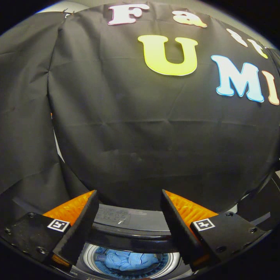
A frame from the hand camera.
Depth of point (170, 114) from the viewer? The depth is 19.9 inches.
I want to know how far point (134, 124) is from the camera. I'd estimate 20.0 inches.
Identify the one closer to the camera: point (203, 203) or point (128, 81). Point (128, 81), by the look of it.
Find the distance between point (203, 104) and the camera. The depth is 19.2 inches.
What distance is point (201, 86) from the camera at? About 18.2 inches.
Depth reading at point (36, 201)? About 13.1 inches from the camera.
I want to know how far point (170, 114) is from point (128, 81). I get 9.2 inches.
